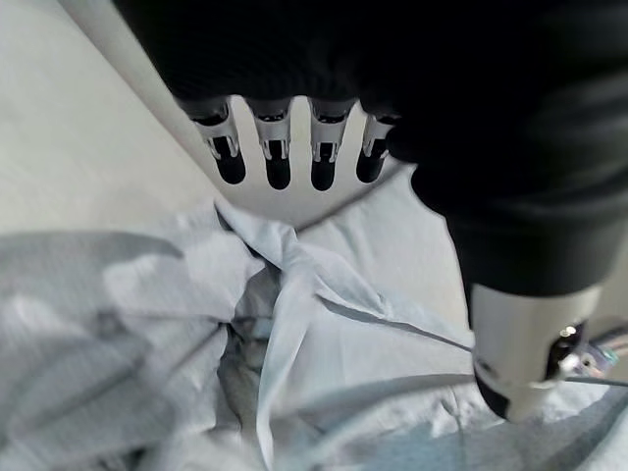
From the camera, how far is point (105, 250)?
198 millimetres

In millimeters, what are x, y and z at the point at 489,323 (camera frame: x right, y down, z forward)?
(37, 16, 68)

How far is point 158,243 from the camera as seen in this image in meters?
0.230

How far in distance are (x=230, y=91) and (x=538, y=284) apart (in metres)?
0.080

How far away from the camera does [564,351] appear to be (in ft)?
0.208

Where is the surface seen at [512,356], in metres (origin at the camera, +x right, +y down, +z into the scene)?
(0.043, 0.023, 0.069)

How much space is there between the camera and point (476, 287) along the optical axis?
67 millimetres

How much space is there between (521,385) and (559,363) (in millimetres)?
11

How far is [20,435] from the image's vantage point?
12.3cm

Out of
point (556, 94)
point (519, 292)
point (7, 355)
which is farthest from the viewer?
point (7, 355)

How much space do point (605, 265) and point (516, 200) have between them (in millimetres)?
22

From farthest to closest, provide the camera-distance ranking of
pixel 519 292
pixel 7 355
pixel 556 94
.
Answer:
pixel 7 355
pixel 519 292
pixel 556 94

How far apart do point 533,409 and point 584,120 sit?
0.230ft

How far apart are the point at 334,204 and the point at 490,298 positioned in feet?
1.437

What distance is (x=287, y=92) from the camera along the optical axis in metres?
0.073

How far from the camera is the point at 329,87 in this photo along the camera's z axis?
0.068m

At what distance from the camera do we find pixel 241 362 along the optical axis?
0.221 m

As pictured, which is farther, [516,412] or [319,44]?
[516,412]

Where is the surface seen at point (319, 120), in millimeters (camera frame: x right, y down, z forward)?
(-1, -63, 146)

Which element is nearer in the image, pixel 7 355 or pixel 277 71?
pixel 277 71

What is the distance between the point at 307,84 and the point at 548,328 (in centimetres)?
7.1

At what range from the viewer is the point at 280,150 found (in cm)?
17.4

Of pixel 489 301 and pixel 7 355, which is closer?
pixel 489 301
